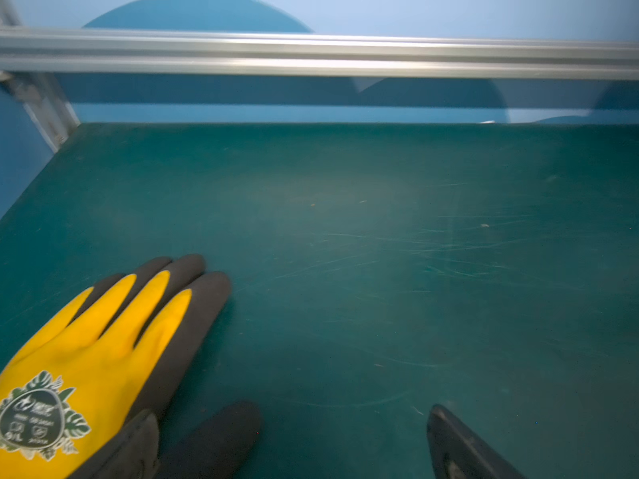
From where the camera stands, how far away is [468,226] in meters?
0.268

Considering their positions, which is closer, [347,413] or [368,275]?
[347,413]

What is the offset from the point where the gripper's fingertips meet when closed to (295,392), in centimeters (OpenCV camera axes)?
(-0.6, 3.3, 6.5)

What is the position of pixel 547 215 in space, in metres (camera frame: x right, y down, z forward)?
(0.224, -0.022, 0.291)

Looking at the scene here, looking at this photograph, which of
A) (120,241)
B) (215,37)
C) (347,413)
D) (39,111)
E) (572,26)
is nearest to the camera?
(347,413)

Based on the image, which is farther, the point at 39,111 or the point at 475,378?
the point at 39,111

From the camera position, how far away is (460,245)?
25.2cm

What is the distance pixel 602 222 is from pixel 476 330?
20.1 centimetres

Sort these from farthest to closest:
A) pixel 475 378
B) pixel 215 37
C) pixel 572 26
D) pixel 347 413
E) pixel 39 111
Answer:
pixel 572 26, pixel 39 111, pixel 215 37, pixel 475 378, pixel 347 413

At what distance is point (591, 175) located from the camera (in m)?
0.343

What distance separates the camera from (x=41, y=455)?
103 mm

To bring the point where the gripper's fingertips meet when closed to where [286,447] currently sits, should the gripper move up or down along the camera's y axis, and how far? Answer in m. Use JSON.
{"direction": "down", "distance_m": 0.051}

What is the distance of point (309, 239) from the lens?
9.36 inches

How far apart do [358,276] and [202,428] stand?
14.2cm

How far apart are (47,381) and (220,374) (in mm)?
87

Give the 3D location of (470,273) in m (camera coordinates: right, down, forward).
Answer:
(0.122, 0.027, 0.233)

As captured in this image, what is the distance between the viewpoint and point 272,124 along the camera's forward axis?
1.165 feet

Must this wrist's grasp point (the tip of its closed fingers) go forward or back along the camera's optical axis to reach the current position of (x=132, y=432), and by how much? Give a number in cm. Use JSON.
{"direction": "back", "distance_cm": 2.2}

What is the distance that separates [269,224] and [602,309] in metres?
0.270

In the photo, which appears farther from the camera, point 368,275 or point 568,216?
point 568,216

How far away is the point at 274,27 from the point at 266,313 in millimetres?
323

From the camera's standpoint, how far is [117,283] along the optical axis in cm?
16.7

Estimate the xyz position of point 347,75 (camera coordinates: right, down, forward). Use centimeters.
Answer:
(3.0, -18.0, 32.7)

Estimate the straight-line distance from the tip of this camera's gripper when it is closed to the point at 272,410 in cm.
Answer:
7.2

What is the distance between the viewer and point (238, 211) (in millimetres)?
251

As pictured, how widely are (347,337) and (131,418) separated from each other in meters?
0.130

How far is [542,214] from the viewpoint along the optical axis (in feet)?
0.955
